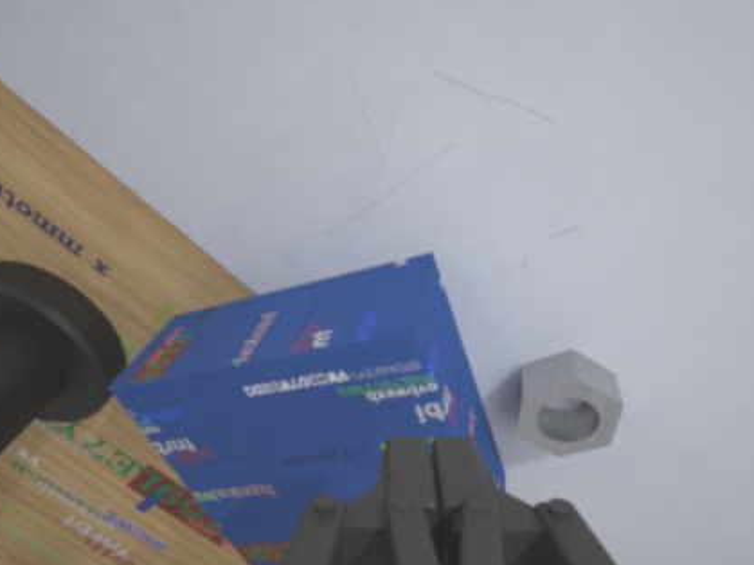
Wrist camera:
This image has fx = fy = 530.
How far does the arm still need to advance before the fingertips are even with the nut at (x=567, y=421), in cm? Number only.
9.7
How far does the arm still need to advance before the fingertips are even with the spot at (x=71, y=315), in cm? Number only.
11.8
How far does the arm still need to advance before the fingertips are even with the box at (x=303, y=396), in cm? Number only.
5.9
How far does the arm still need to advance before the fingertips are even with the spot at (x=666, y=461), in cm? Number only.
10.4
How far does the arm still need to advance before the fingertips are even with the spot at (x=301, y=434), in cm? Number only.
6.5
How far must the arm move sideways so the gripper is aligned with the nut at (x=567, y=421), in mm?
69 to the right
